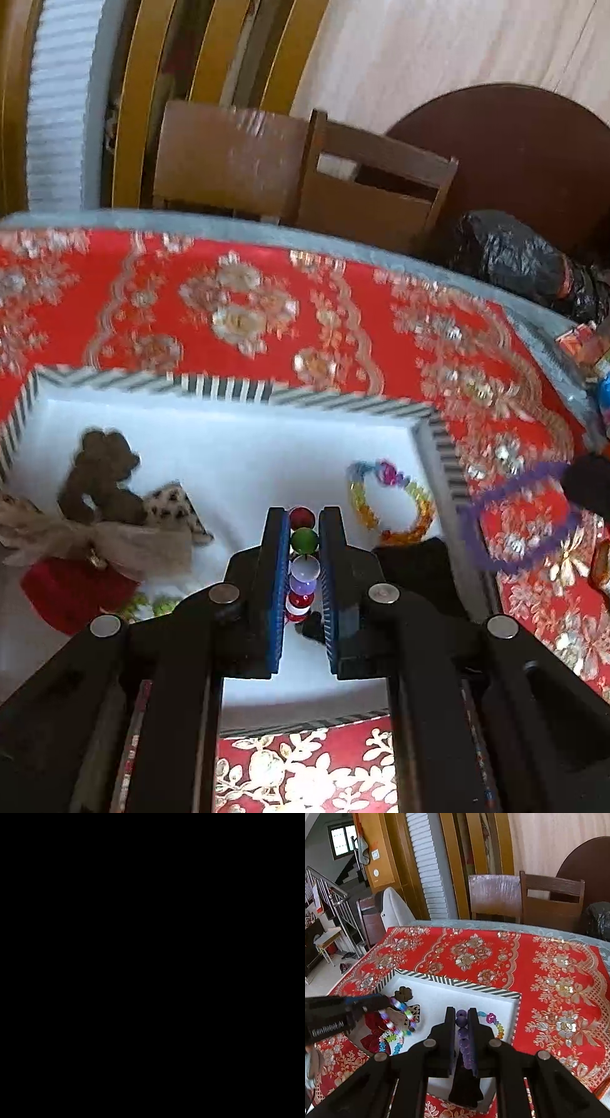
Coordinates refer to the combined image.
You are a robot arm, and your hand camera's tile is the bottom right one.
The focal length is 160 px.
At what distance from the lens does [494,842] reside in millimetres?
789

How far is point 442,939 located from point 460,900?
67.0cm

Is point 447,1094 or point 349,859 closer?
point 447,1094

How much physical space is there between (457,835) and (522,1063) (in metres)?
1.150

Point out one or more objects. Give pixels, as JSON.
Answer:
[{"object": "purple bead bracelet", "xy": [463, 1037]}]

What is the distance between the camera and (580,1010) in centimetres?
25.7

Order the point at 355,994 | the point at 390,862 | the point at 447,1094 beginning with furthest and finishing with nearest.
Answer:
the point at 390,862, the point at 355,994, the point at 447,1094

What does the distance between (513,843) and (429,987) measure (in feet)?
3.376

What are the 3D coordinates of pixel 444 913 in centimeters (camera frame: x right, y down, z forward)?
(-10.1, -41.4, 122.3)

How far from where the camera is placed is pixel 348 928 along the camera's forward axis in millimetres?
2036

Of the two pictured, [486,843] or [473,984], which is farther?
[486,843]

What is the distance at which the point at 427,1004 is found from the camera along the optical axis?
1.123 feet

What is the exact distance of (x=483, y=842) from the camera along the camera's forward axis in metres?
0.751

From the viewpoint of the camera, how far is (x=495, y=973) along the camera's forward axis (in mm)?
390

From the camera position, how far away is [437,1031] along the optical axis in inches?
3.50

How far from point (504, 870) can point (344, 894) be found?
205.3 centimetres

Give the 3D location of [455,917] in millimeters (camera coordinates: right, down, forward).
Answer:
(-17, -417, 1327)

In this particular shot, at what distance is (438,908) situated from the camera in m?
1.213
